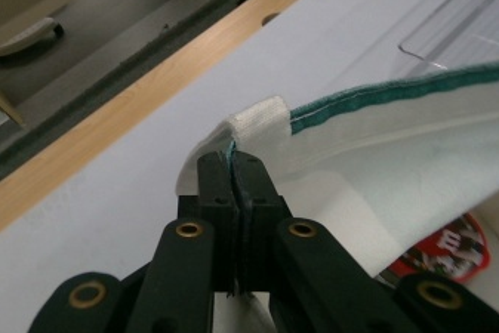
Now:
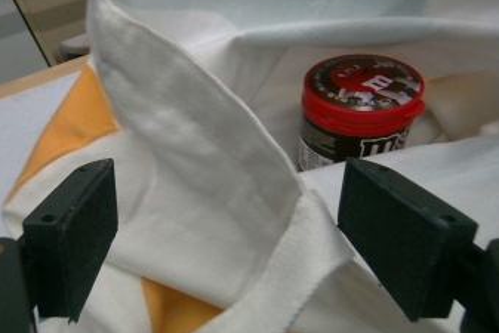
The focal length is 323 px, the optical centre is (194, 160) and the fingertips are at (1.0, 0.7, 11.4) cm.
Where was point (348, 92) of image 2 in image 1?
[431, 258]
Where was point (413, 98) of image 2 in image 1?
[483, 254]
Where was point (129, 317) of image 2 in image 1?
out of view
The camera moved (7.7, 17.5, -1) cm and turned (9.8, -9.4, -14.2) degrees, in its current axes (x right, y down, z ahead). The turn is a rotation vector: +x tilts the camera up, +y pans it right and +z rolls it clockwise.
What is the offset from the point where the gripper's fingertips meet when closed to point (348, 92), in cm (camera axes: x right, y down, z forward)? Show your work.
Match in image 1: (431, 258)
Lens distortion: small
Corrected for the turn = (431, 258) rotated by (-9.8, 9.4, 14.2) degrees = (505, 423)
Shift in y = 423 - 92 = 331 px
Pixels from centre = 423 - 160 = 263 px
Depth = (focal length · move down - pixels from centre · move ahead) / shift = (323 · 17.5 - 263 · (-1)) / 331 = (5652.5 - (-263)) / 331 = 5915.5 / 331 = 17.9 cm
Right of the camera = (x - centre x) · depth / focal length = (348 - 194) · 17.9 / 323 = 8.5 cm
Down from the camera = (y - centre y) · depth / focal length = (92 - 160) · 17.9 / 323 = -3.8 cm
Offset = (right, down, depth) - fingertips = (8.5, -3.8, 17.9) - (1.0, 0.7, 11.4) = (7.5, -4.5, 6.5) cm
Between the fingers? no
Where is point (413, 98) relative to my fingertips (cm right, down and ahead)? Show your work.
Match in image 1: (483, 254)
Lens distortion: small
Corrected for the turn = (483, 254) rotated by (-9.8, 9.4, 14.2) degrees = (582, 443)
Shift in y = 443 - 98 = 345 px
Pixels from centre = 443 - 160 = 283 px
Depth = (focal length · move down - pixels from centre · move ahead) / shift = (323 · 17.5 - 283 · (-1)) / 345 = (5652.5 - (-283)) / 345 = 5935.5 / 345 = 17.2 cm
Right of the camera = (x - centre x) · depth / focal length = (413 - 194) · 17.2 / 323 = 11.7 cm
Down from the camera = (y - centre y) · depth / focal length = (98 - 160) · 17.2 / 323 = -3.3 cm
Offset = (right, down, depth) - fingertips = (11.7, -3.3, 17.2) - (1.0, 0.7, 11.4) = (10.7, -4.0, 5.8) cm
Between the fingers? no
